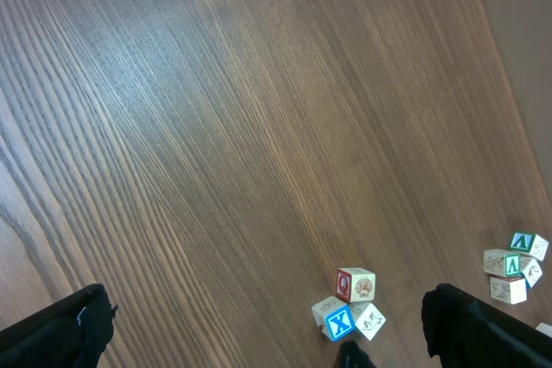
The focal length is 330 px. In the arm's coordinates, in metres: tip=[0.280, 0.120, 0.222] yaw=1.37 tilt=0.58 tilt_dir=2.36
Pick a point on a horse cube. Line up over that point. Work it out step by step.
Horse cube: at (357, 280)
Going straight down, the gripper lands at: (185, 224)
Offset right in the image ≈ 0.175 m
Offset up in the image ≈ -0.060 m
Image right, in the arm's axes = (cos(yaw), sin(yaw)) = (cos(1.37), sin(1.37)) = (0.199, 0.980)
Image up, in the arm's axes = (-sin(yaw), cos(yaw)) = (-0.980, 0.199)
Move = offset right · image right + offset up · image up = 0.175 · (0.199, 0.980) + (-0.060) · (-0.980, 0.199) = (0.094, 0.160) m
Goal = tip + move = (0.280, 0.120) + (0.094, 0.160) = (0.374, 0.280) m
Length of the move = √(0.094² + 0.160²) = 0.186 m
Already lined up (within 0.02 m)? 0.186 ≥ 0.02, so no
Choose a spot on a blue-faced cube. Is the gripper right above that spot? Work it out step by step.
Blue-faced cube: at (331, 313)
Going straight down, the gripper lands at: (185, 224)
Offset right in the image ≈ 0.145 m
Offset up in the image ≈ -0.092 m
Image right, in the arm's axes = (cos(yaw), sin(yaw)) = (cos(1.37), sin(1.37)) = (0.199, 0.980)
Image up, in the arm's axes = (-sin(yaw), cos(yaw)) = (-0.980, 0.199)
Move = offset right · image right + offset up · image up = 0.145 · (0.199, 0.980) + (-0.092) · (-0.980, 0.199) = (0.119, 0.124) m
Goal = tip + move = (0.280, 0.120) + (0.119, 0.124) = (0.399, 0.244) m
Length of the move = √(0.119² + 0.124²) = 0.172 m
Lined up (within 0.02 m)? 0.172 ≥ 0.02, so no
